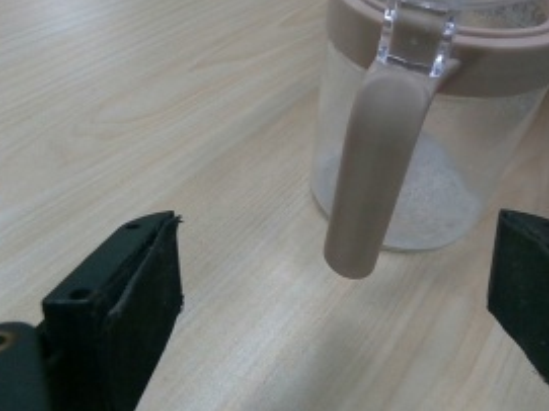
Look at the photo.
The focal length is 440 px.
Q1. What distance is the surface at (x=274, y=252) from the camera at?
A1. approx. 0.179 metres

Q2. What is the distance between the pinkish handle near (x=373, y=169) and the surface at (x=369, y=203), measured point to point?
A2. approx. 0.012 metres

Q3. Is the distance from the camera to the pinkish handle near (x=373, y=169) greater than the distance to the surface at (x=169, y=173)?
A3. no

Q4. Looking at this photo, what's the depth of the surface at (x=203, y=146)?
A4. approx. 0.222 metres

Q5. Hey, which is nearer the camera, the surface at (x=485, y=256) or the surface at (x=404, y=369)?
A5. the surface at (x=404, y=369)

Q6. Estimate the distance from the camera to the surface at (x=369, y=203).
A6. approx. 0.121 metres

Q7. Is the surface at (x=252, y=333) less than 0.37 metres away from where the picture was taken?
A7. yes

